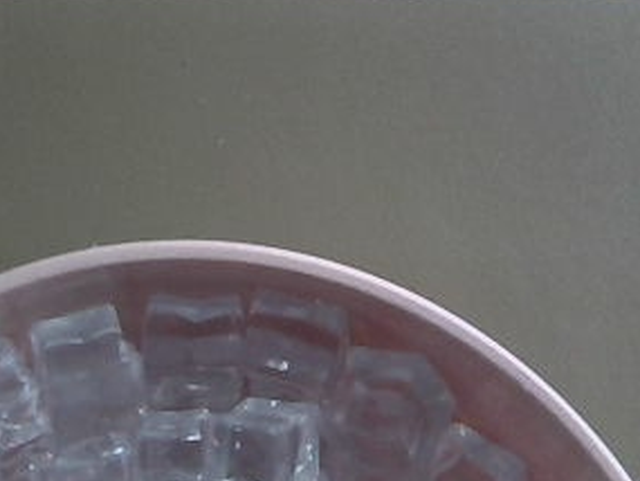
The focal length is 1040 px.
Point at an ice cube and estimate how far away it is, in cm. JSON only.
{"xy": [189, 331], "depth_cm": 24.1}
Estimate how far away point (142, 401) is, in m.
0.24
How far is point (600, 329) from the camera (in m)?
0.29
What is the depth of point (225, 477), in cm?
24.0
